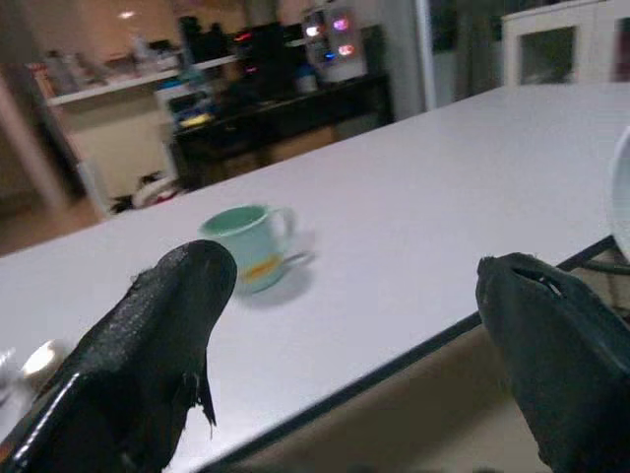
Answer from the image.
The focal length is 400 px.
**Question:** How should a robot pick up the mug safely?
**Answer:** Keep it upright and grip it gently by the handle or around its sides.

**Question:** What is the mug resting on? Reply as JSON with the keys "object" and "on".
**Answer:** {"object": "mug", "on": "white table"}

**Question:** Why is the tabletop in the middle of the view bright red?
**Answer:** It isn't red; it's white.

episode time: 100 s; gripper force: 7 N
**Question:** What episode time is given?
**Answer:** 100 s

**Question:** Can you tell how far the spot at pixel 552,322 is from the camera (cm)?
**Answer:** 7.1 cm

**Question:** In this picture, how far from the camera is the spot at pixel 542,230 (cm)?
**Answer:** 41.1 cm

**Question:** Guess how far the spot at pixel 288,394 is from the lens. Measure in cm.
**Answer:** 29.1 cm

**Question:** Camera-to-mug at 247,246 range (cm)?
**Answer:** 39.2 cm

